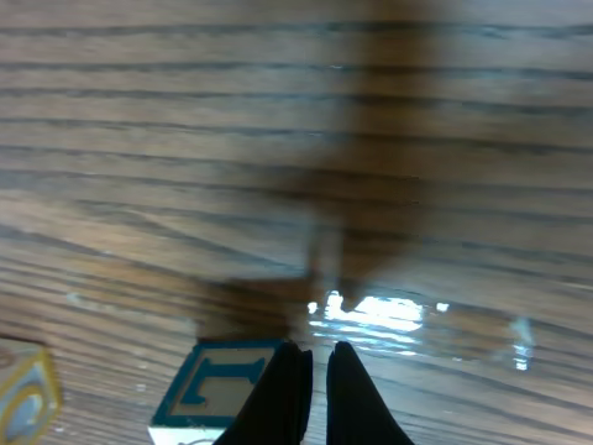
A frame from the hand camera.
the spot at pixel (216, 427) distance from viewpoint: 9.1 cm
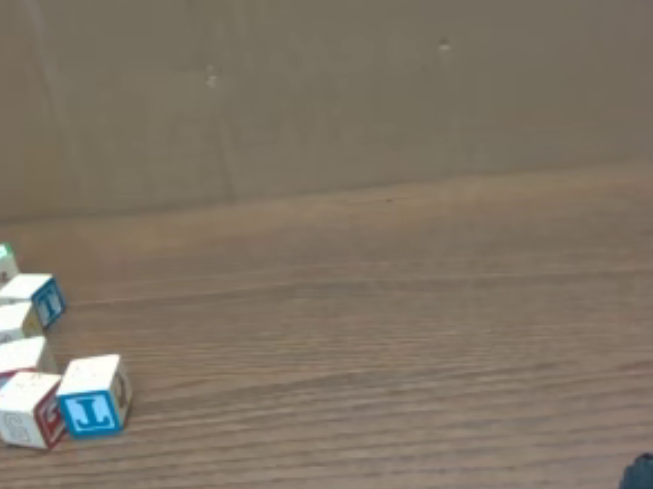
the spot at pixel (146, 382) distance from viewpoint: 42.9 cm
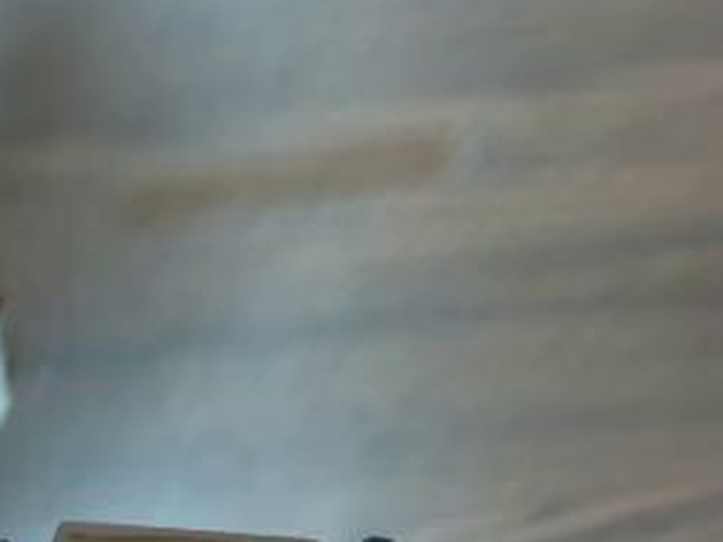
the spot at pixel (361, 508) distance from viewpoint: 37.0 cm
